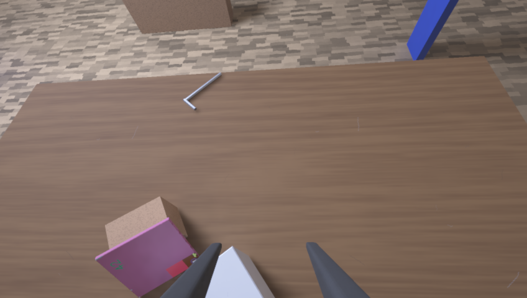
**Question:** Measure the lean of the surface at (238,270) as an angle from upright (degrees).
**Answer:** 90

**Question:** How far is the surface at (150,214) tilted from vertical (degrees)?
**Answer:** 90

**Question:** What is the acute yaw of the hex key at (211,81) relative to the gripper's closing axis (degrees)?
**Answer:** 45

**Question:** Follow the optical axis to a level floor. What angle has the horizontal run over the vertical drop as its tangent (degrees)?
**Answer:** 30

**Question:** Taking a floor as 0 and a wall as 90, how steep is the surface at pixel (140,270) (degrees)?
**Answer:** 57

